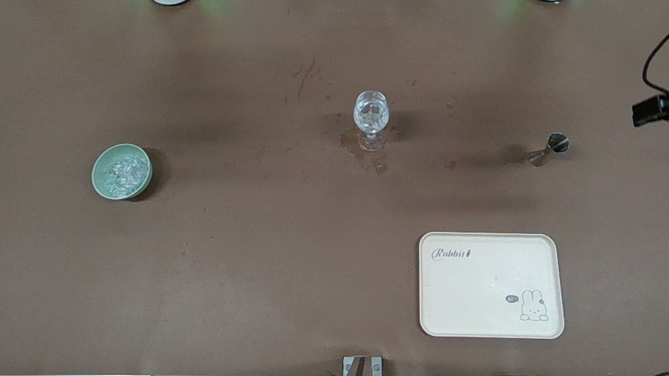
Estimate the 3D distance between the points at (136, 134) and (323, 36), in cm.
54.0
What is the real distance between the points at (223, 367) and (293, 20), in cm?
86.8
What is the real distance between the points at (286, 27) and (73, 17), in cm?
60.0
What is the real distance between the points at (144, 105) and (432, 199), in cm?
76.6
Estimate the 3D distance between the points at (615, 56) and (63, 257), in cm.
144.0
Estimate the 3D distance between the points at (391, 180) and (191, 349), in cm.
56.9
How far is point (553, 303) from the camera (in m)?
0.997
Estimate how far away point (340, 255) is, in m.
1.046
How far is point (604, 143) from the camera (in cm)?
113.0
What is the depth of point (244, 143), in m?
1.148
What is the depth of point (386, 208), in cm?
108.3
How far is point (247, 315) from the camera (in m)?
1.005
